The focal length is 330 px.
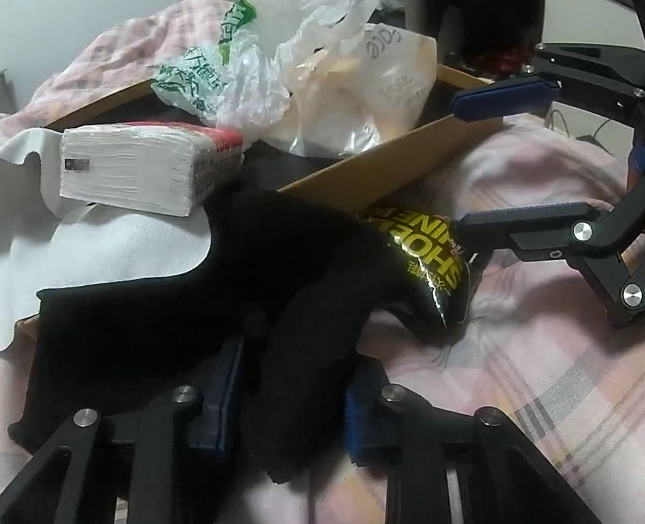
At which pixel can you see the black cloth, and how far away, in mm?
(198, 304), 94 mm

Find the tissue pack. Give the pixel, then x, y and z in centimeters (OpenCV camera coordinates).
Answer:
[138,170], at (-5.4, -2.7, 8.5)

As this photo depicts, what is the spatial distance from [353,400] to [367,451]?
0.016 metres

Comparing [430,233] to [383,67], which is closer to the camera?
[430,233]

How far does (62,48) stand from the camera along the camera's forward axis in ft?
3.654

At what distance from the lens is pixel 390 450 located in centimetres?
6.7

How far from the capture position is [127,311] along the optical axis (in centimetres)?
8.4

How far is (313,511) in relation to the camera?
71mm

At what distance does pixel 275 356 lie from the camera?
91 millimetres

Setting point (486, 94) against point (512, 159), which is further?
point (512, 159)

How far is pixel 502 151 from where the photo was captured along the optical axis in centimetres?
17.1

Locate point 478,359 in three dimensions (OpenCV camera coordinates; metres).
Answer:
(0.058, 0.036, 0.110)

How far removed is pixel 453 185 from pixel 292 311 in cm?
13.1

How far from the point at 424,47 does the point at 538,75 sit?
0.386 feet

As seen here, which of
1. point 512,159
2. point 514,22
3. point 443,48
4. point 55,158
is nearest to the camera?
point 55,158

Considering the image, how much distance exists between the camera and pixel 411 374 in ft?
0.361

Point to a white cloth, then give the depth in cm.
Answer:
[105, 262], 8.3 cm

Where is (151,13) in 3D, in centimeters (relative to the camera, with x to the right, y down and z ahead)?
(-95.9, -144.5, 133.4)

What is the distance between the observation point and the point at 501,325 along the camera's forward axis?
4.70 inches

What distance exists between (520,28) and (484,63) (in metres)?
0.281
